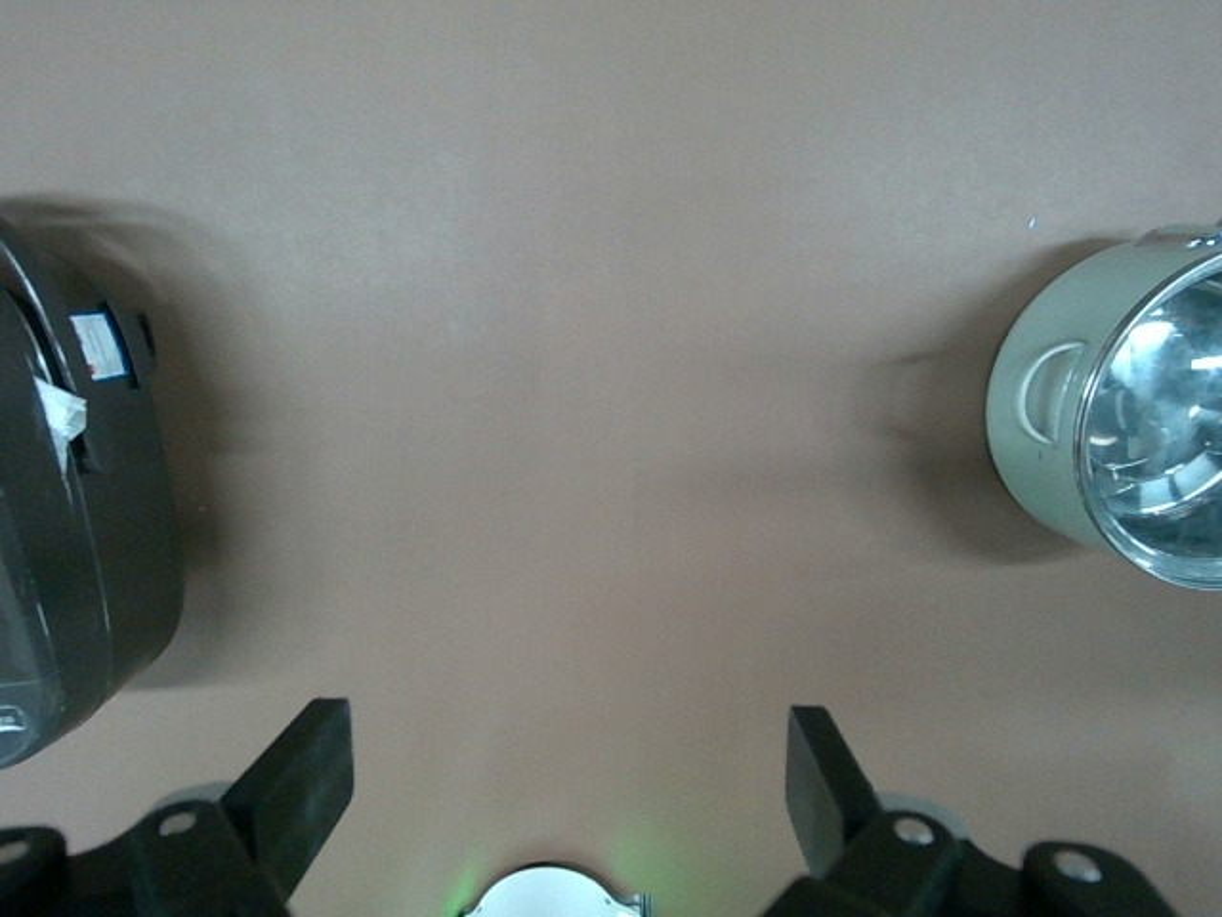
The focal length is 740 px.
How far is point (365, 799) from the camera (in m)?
0.699
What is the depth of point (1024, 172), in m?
0.580
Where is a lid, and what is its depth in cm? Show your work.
Location: (1152, 409)
Endpoints: (1149, 297), (1149, 572)
Size in pixels = 572 - 297 = 275 px
Physical size ≈ 18.8 cm
Distance = focal length × physical size / size in pixels = 740 × 18.8 / 275 = 50.6 cm
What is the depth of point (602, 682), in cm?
67.6
